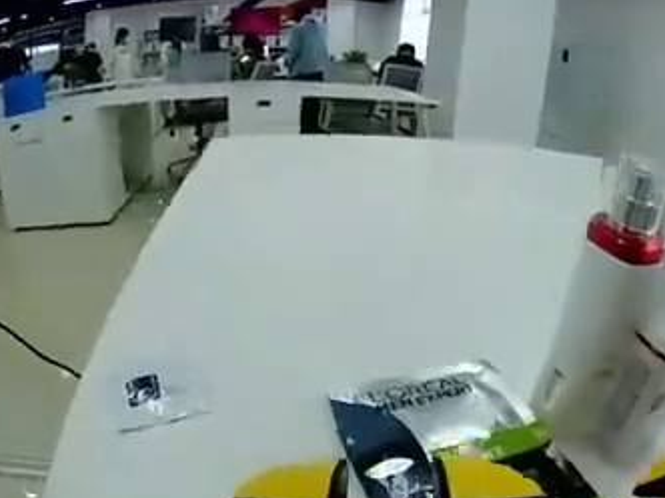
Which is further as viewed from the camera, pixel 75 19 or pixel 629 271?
pixel 75 19

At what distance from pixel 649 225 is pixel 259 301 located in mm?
275

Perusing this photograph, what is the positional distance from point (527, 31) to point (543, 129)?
1070 millimetres

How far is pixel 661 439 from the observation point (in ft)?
0.61

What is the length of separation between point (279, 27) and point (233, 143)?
3.92 metres

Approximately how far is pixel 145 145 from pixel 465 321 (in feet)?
9.53

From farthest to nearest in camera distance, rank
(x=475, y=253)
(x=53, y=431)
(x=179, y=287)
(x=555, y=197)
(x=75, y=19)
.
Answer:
(x=75, y=19), (x=53, y=431), (x=555, y=197), (x=475, y=253), (x=179, y=287)

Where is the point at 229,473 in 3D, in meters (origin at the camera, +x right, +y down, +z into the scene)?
(-0.055, 0.111, 0.187)

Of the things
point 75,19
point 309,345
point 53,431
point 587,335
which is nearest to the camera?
point 587,335

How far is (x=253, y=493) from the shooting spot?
0.09m

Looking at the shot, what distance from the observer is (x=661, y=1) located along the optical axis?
5.763ft

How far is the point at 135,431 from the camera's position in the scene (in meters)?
0.20

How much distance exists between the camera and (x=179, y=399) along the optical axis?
0.758 feet

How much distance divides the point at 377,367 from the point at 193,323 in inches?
5.49

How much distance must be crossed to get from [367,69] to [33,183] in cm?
259.3

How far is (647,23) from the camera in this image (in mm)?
1921

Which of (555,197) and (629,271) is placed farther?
(555,197)

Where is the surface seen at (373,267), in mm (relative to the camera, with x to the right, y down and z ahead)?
(38, 17, 390)

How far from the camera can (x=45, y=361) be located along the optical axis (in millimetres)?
1236

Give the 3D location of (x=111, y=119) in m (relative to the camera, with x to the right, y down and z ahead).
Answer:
(-1.305, -0.755, 2.147)

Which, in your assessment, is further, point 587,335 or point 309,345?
point 309,345

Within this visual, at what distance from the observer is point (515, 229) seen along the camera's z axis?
0.49 m

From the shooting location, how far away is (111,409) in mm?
217
